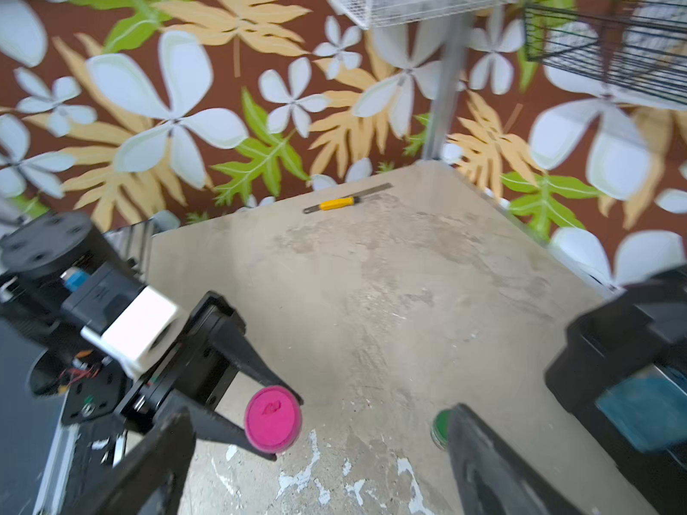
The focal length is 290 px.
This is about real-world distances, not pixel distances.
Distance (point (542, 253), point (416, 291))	24.6 cm
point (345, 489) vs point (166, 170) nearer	Point (345, 489)
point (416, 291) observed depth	49.3 cm
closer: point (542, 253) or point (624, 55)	Point (624, 55)
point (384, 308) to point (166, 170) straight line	51.1 cm
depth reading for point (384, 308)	47.1 cm
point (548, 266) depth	53.0 cm
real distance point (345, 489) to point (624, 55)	61.9 cm
